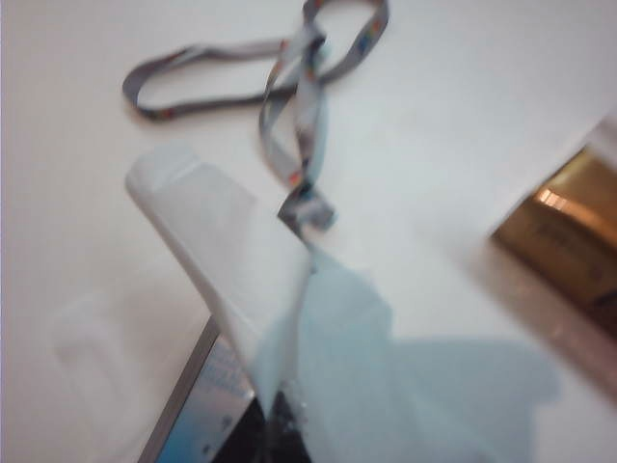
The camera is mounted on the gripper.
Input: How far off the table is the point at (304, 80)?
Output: 1.8 cm.
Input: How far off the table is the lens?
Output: 24.4 cm.
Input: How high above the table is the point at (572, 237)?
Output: 5.9 cm.
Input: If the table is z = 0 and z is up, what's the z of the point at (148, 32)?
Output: 0.0 cm.
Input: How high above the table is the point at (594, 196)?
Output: 6.4 cm.
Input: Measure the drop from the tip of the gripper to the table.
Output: 14.3 cm.
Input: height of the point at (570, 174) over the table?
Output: 6.3 cm.
